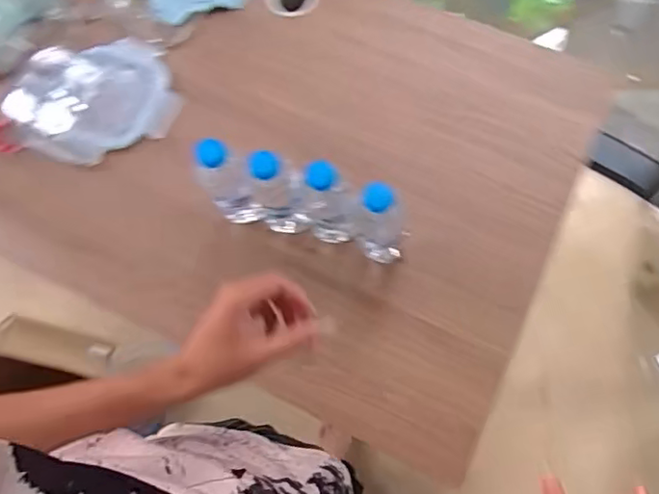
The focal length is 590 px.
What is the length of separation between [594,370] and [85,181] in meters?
1.029

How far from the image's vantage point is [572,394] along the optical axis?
1235 millimetres

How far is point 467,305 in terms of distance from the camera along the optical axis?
71.7 centimetres

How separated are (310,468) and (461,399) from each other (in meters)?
0.218

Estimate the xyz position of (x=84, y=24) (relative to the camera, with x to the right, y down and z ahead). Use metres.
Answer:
(-0.349, -0.320, 0.856)

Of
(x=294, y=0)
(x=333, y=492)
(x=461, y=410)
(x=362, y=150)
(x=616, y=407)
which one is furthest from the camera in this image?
(x=616, y=407)

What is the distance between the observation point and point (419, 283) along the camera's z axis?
2.413ft

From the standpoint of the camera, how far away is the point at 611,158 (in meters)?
1.418

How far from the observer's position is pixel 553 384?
125.3 cm

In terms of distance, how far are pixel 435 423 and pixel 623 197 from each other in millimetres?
966

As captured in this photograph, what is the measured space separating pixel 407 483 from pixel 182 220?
33.57 inches

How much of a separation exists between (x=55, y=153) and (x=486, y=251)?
1.903ft

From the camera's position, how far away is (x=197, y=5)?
2.837ft

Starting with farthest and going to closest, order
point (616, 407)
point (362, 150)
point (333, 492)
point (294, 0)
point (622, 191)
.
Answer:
point (622, 191) > point (616, 407) > point (294, 0) > point (362, 150) > point (333, 492)

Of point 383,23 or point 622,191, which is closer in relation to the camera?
point 383,23

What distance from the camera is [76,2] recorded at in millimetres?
842

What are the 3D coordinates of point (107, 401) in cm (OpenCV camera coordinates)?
(-17.0, 11.8, 48.6)

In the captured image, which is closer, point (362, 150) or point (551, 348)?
point (362, 150)

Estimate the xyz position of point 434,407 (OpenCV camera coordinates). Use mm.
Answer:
(127, 190, 703)

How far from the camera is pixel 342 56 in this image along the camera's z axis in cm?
82.0

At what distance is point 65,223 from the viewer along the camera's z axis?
786 mm

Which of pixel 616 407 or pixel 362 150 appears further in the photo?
pixel 616 407

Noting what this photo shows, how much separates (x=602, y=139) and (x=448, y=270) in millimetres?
915
